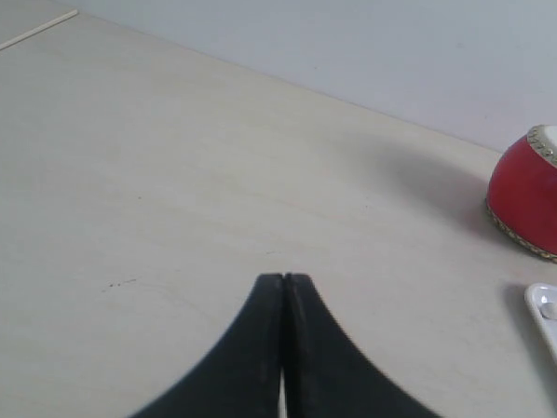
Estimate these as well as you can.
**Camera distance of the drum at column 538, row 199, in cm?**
Roughly 45.7 centimeters from the viewpoint.

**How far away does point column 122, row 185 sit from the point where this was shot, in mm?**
I'd say 396 millimeters.

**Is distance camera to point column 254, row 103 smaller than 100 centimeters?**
Yep.

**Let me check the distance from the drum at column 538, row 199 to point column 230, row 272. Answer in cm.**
About 31.8 centimeters, straight-line.

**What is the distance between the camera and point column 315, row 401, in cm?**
Roughly 6.6 centimeters.

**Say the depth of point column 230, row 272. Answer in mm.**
It's roughly 355 millimeters from the lens.

